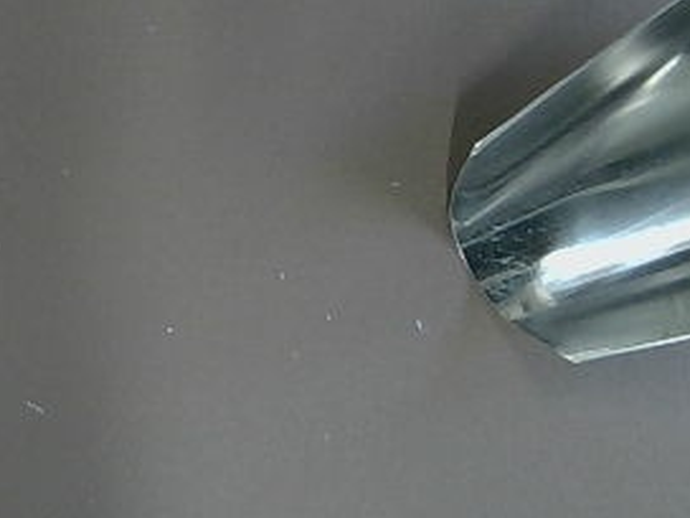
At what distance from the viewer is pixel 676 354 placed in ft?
1.215

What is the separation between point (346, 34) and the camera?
34.6cm

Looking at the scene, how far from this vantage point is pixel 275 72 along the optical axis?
345 millimetres

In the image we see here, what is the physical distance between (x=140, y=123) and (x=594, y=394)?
0.524ft

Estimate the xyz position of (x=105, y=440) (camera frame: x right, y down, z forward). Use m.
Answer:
(-0.072, 0.055, 0.354)

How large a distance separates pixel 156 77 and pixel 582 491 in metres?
0.180

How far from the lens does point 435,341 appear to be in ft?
1.186

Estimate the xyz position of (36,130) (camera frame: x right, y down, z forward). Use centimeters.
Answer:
(-9.1, -3.8, 34.0)

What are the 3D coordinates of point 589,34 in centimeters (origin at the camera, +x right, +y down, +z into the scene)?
(7.3, -6.7, 35.4)

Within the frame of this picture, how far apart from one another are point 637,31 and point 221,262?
0.135 meters

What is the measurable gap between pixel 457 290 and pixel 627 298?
0.048 meters

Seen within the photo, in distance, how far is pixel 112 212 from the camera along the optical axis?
1.133 ft

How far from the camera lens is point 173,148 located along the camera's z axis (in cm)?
34.5

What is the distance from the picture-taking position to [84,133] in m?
0.341

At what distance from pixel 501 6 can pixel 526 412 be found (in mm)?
123

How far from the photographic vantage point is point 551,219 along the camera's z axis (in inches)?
13.48

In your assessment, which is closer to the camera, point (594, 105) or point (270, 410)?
point (594, 105)

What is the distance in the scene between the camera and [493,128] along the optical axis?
0.355 metres

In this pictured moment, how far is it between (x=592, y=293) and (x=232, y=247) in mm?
105
